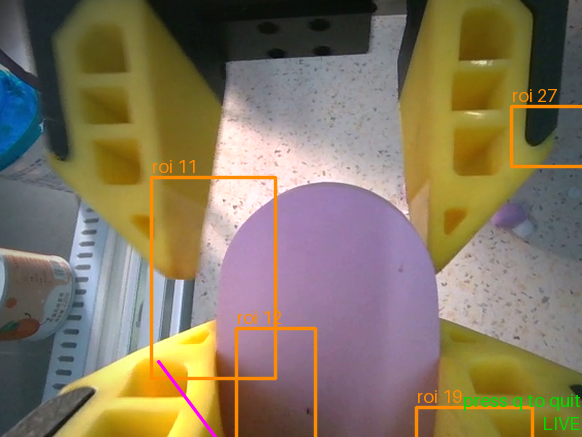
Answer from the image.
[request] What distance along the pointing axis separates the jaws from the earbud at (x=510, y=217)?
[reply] 6.2 inches
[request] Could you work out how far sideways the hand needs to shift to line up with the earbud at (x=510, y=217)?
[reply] 4.6 inches right
